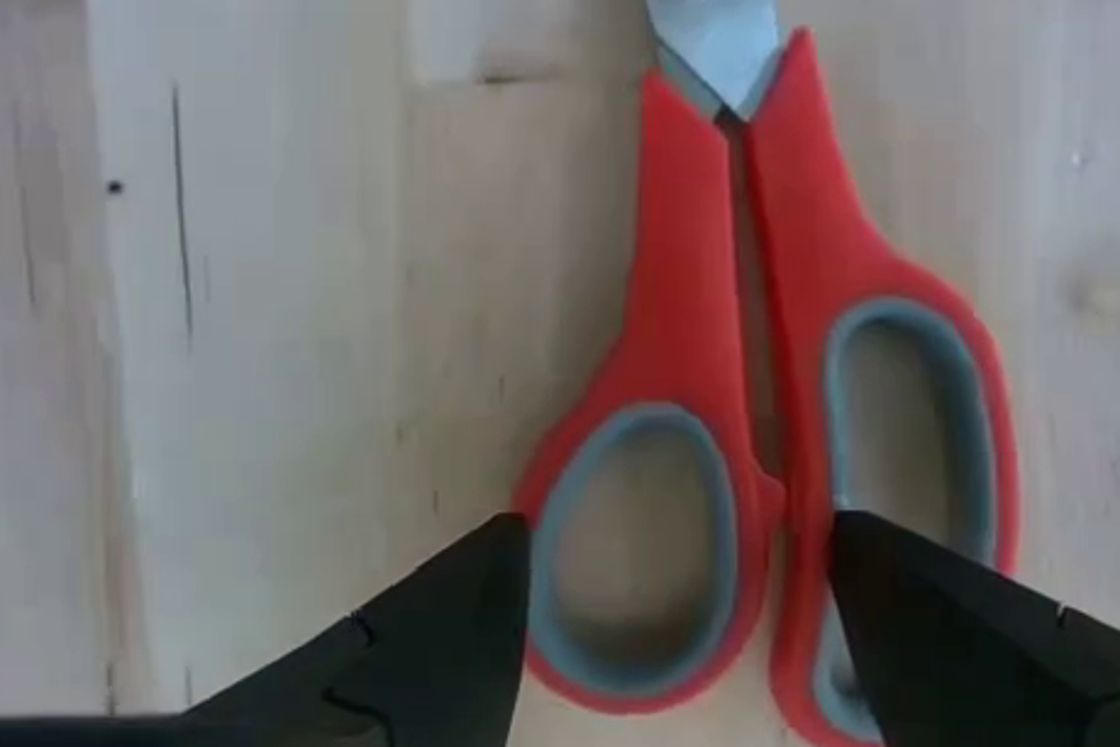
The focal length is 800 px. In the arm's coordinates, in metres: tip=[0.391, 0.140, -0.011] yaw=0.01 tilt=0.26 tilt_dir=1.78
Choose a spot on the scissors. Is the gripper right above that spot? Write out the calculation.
Scissors: pixel (667, 384)
Going straight down, the gripper lands at: (704, 557)
Error right in the picture ≈ -0.006 m
Error up in the picture ≈ 0.024 m
Picture right, in the arm's axes = (cos(yaw), sin(yaw)) = (cos(0.01), sin(0.01)) = (1.000, 0.010)
Picture up, in the arm's axes = (-sin(yaw), cos(yaw)) = (-0.010, 1.000)
Move = error right × picture right + error up × picture up = -0.006 × (1.000, 0.010) + 0.024 × (-0.010, 1.000) = (-0.006, 0.024) m
Goal = tip + move = (0.391, 0.140) + (-0.006, 0.024) = (0.385, 0.164) m
Length of the move = √((-0.006)² + 0.024²) = 0.025 m
Lined up (within 0.02 m)? 0.025 ≥ 0.02, so no
